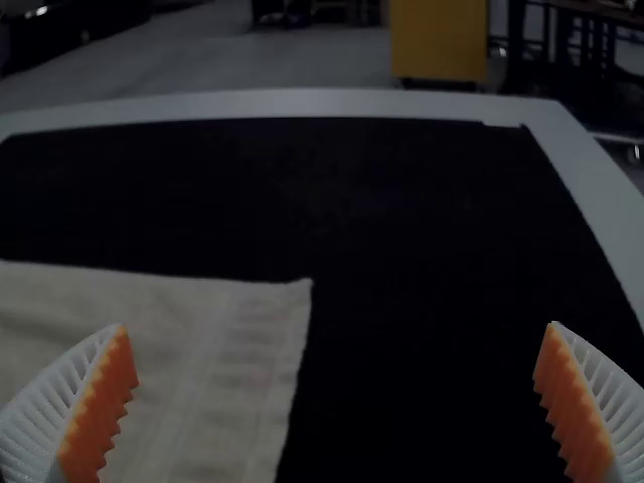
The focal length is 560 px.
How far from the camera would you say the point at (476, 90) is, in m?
3.510 m
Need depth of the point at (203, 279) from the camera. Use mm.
482 mm
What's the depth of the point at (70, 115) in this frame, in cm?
107.5 cm
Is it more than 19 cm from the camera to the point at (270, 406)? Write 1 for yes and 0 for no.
1
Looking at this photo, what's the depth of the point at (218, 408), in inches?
13.6 in
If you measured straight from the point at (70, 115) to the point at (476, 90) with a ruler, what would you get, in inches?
118.4 in
